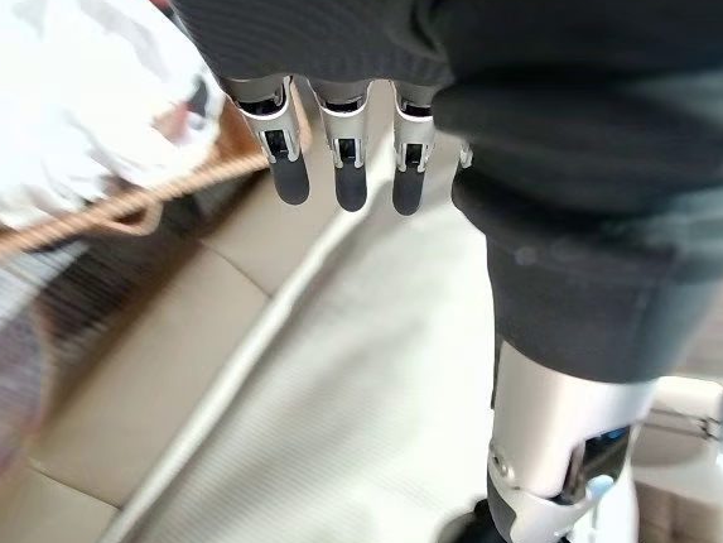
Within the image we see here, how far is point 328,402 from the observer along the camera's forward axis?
348mm

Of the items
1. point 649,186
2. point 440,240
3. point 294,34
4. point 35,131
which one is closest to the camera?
point 649,186

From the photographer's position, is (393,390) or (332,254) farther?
(332,254)

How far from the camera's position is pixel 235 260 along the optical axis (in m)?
0.437

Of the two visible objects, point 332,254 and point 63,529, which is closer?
point 63,529

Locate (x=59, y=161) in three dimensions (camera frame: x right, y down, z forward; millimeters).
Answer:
(-227, -83, 314)

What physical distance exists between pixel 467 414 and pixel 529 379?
326 millimetres

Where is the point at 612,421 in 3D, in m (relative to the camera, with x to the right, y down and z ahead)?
(0.051, 0.030, 0.078)

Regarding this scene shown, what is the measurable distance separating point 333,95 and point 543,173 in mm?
85

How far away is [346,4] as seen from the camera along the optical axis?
6.3cm

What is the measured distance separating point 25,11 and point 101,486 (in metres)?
0.362

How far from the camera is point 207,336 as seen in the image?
0.397m

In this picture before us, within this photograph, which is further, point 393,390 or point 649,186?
point 393,390

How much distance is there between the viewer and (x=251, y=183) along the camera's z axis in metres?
0.493

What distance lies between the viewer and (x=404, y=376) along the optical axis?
36.7cm

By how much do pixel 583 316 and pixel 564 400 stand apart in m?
0.022

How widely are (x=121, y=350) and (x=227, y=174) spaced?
0.188 metres

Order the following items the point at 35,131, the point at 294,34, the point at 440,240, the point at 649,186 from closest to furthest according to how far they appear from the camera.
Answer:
the point at 649,186, the point at 294,34, the point at 35,131, the point at 440,240

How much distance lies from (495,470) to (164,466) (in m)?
0.345

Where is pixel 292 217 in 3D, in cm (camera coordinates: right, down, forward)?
(-8.2, -6.4, 48.4)

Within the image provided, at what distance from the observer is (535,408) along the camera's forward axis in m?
0.084

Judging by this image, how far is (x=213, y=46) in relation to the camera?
84 mm

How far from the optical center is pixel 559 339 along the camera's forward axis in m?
0.073
